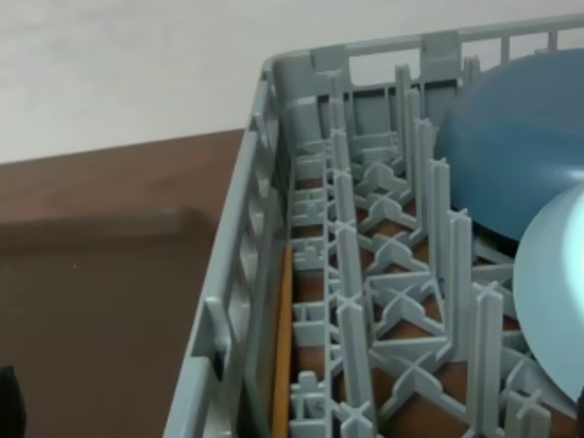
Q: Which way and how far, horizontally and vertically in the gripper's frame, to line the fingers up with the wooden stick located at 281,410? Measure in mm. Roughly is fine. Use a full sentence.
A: The sideways and vertical offset from the gripper's axis to the wooden stick located at 281,410 is 6 mm left and 132 mm down.
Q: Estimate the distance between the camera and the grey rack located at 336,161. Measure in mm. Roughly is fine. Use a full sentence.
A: The estimated depth of the grey rack located at 336,161 from the camera is 424 mm.
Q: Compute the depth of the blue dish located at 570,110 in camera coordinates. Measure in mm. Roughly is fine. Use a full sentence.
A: The blue dish located at 570,110 is at a depth of 314 mm.
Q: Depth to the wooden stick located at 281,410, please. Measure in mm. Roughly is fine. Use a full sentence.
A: In camera coordinates, the wooden stick located at 281,410 has a depth of 272 mm.
